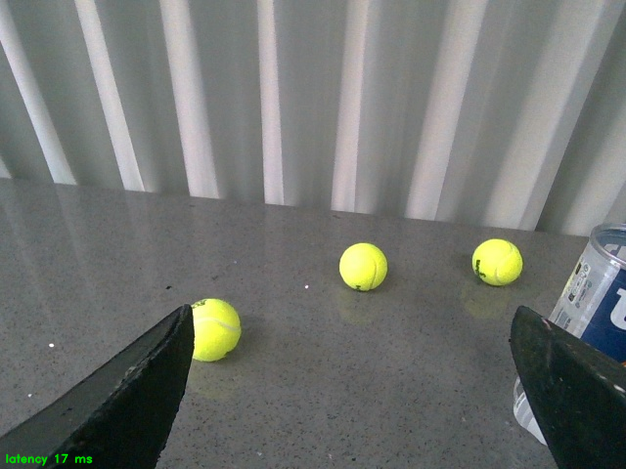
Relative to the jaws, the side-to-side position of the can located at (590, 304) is 20.6 cm to the right.
